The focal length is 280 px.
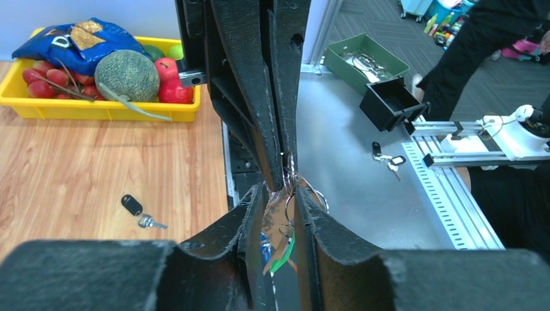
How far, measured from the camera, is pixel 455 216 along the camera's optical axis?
644 mm

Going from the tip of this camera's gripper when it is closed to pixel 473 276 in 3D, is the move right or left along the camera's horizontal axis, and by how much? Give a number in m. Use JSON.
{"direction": "right", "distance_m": 0.024}

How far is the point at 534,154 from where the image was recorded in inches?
30.17

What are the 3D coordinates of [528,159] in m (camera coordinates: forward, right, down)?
(0.766, 0.686, 0.002)

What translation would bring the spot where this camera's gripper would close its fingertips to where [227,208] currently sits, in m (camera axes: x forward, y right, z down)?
(0.400, -0.101, 0.081)

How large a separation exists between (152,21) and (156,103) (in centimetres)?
27.1

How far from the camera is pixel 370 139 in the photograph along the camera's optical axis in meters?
0.736

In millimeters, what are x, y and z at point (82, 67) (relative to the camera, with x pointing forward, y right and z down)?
(568, -405, -185)

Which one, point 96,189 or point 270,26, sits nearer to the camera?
point 270,26

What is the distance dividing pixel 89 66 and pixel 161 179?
11.04 inches

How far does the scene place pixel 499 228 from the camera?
81.3 centimetres

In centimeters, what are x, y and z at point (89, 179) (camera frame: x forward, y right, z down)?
(52.6, -36.0, 4.0)

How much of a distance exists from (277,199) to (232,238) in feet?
0.304

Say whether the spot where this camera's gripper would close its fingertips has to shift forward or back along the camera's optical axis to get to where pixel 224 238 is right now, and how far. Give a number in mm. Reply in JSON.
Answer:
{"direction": "back", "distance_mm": 68}

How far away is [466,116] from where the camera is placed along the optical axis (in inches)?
92.21

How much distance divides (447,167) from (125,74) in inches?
30.94

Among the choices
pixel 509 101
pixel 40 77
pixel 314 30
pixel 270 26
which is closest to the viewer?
pixel 270 26

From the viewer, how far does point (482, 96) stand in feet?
8.529

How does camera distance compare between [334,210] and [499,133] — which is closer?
[334,210]

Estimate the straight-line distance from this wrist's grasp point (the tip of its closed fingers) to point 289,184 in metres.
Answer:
0.015

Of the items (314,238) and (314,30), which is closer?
(314,238)

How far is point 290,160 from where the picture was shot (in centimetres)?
15.8

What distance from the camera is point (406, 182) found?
67.4 cm

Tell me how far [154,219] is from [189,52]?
0.413m

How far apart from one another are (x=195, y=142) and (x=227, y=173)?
0.347 ft

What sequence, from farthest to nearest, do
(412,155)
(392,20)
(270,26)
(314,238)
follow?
(392,20)
(412,155)
(270,26)
(314,238)

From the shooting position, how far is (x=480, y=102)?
99.56 inches
